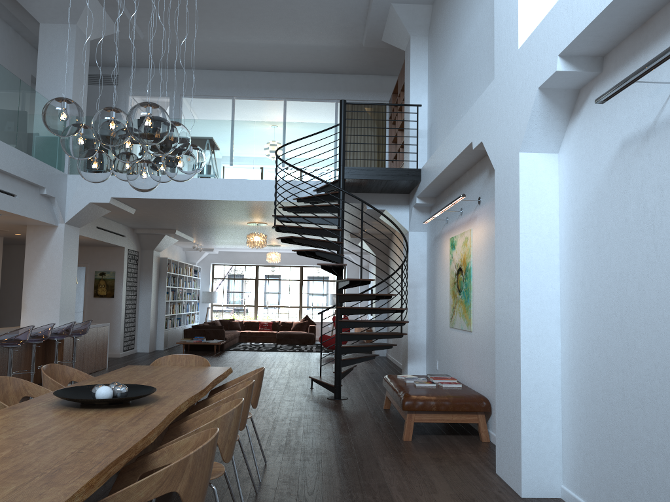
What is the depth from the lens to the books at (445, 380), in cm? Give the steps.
Edge pixels: (430, 380), (457, 380)
Actual size parallel to the image plane ≈ 31.7 cm
Apparent size = 457 − 430 = 27 px
Focal length ≈ 580 px
Distance from the camera = focal length × actual size / apparent size = 580 × 31.7 / 27 = 681.0 cm
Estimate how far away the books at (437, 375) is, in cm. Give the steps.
Edge pixels: (427, 375), (451, 376)
Actual size parallel to the image plane ≈ 29.8 cm
Apparent size = √((451 − 427)² + (376 − 375)²) = 24 px
Distance from the camera = focal length × actual size / apparent size = 580 × 29.8 / 24 = 720.2 cm
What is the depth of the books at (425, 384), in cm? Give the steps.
Edge pixels: (414, 384), (436, 384)
Actual size parallel to the image plane ≈ 24.7 cm
Apparent size = 436 − 414 = 22 px
Distance from the camera = focal length × actual size / apparent size = 580 × 24.7 / 22 = 651.2 cm
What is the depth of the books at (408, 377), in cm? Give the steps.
Edge pixels: (397, 377), (417, 376)
Actual size parallel to the image plane ≈ 25.4 cm
Apparent size = √((417 − 397)² + (377 − 376)²) = 20 px
Distance from the camera = focal length × actual size / apparent size = 580 × 25.4 / 20 = 736.6 cm
